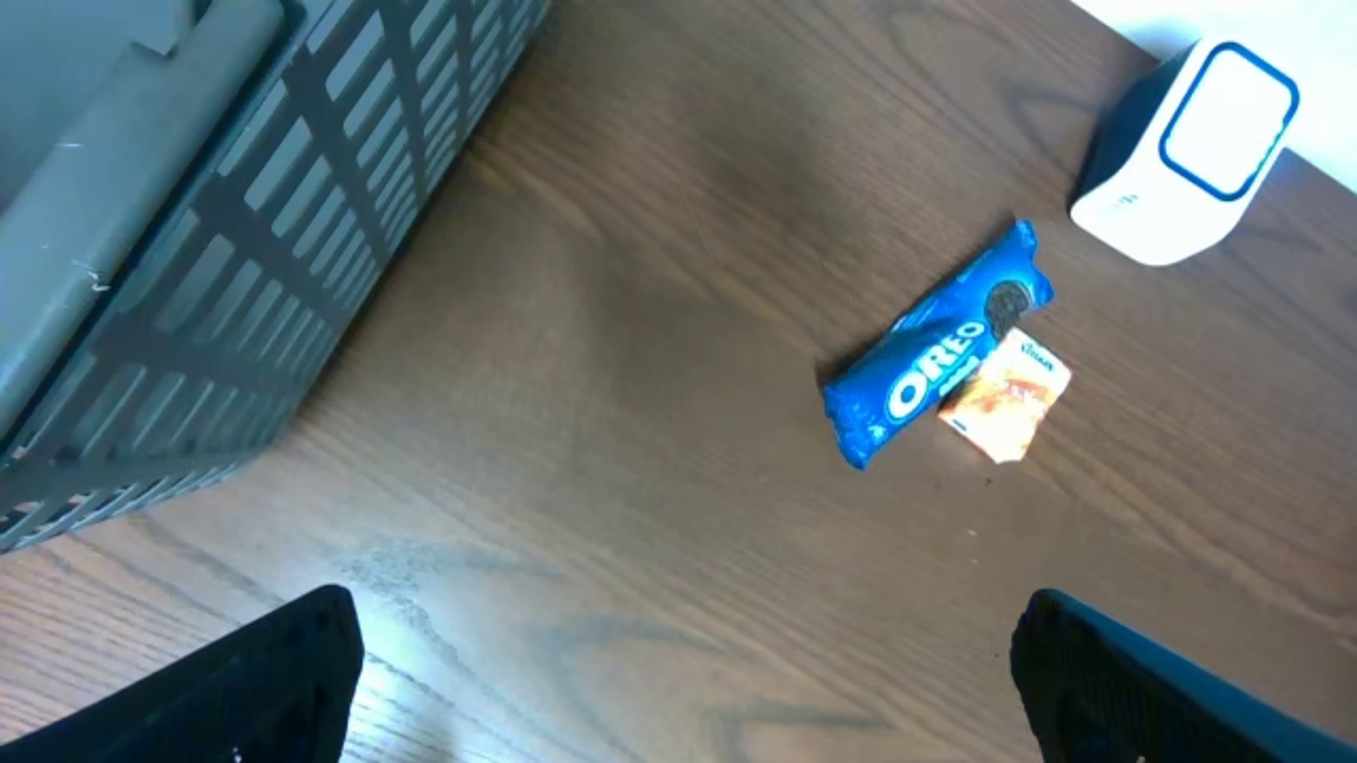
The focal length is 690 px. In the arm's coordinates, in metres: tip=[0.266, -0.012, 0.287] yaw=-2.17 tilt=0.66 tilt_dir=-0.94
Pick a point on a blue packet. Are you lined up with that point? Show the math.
Blue packet: at (940, 340)
Where the gripper would land if it went straight down: (545, 525)
Gap right in the image ≈ 0.225 m
Gap up in the image ≈ 0.110 m
Image right, in the arm's axes = (cos(yaw), sin(yaw)) = (cos(-2.17), sin(-2.17)) = (-0.564, -0.826)
Image up, in the arm's axes = (-sin(yaw), cos(yaw)) = (0.826, -0.564)
Move = gap right × image right + gap up × image up = 0.225 × (-0.564, -0.826) + 0.110 × (0.826, -0.564) = (-0.036, -0.248) m
Goal = tip + move = (0.266, -0.012) + (-0.036, -0.248) = (0.230, -0.260) m
Distance to move = √((-0.036)² + (-0.248)²) = 0.251 m
Lined up (within 0.02 m)? 0.251 ≥ 0.02, so no
